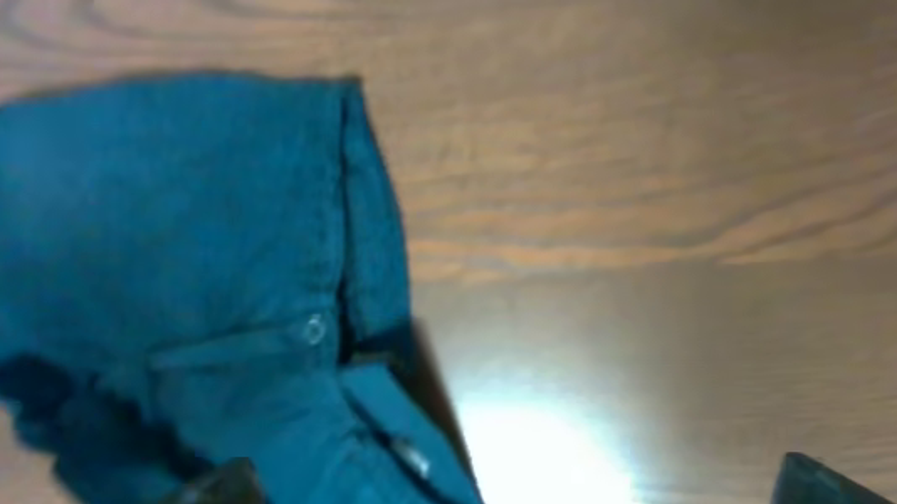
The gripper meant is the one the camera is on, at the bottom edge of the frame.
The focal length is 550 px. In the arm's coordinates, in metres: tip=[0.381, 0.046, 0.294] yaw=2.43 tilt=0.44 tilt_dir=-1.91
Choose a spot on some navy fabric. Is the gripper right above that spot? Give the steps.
Navy fabric: pixel (194, 279)
Spot straight below the gripper: (587, 339)
Offset right in the picture ≈ -0.321 m
Offset up in the picture ≈ 0.043 m
Picture right, in the arm's axes = (cos(yaw), sin(yaw)) = (cos(2.43), sin(2.43)) = (-0.757, 0.653)
Picture up, in the arm's axes = (-sin(yaw), cos(yaw)) = (-0.653, -0.757)
Move = offset right × picture right + offset up × picture up = -0.321 × (-0.757, 0.653) + 0.043 × (-0.653, -0.757) = (0.215, -0.242) m
Goal = tip + move = (0.381, 0.046) + (0.215, -0.242) = (0.596, -0.196) m
Distance to move = √(0.215² + (-0.242)²) = 0.324 m
Lined up (within 0.02 m)? 0.324 ≥ 0.02, so no
